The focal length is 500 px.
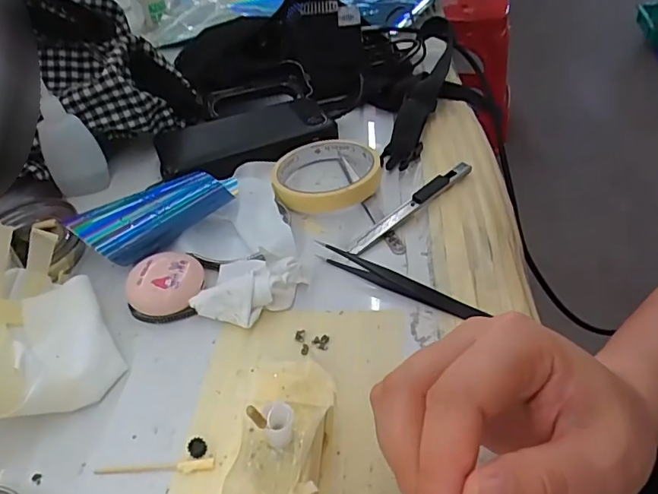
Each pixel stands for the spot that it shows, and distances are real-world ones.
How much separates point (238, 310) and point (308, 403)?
3.64 inches

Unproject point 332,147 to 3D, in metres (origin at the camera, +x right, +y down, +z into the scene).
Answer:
(0.003, -0.087, 0.440)

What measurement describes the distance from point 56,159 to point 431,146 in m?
0.32

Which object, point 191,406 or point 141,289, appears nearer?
point 191,406

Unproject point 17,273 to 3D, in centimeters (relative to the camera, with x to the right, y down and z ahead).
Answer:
(-18.4, 1.6, 29.7)

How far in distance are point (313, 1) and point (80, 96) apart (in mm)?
284

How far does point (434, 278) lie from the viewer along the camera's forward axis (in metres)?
0.33

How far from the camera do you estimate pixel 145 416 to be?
269mm

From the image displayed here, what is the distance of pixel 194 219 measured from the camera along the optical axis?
14.24 inches

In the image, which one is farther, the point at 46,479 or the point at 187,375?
the point at 187,375

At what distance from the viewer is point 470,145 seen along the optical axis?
45.4cm

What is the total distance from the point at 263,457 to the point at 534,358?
11.9cm

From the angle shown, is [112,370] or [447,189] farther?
[447,189]

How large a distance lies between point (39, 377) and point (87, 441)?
4.1 centimetres

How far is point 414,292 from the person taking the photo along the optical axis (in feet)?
1.04

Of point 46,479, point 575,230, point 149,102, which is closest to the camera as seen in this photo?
point 46,479

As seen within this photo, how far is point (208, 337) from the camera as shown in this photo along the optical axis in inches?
12.05

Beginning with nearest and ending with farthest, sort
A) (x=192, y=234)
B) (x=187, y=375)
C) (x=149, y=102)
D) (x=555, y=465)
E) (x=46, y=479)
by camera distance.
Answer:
(x=555, y=465) → (x=46, y=479) → (x=187, y=375) → (x=192, y=234) → (x=149, y=102)

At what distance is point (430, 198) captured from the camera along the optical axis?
0.38 m

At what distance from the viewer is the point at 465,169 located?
39.8cm

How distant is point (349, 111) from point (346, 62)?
0.11 meters

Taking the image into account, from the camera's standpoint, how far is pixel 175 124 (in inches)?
18.76

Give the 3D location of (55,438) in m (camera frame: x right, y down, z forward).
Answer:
(-0.143, 0.100, 0.263)
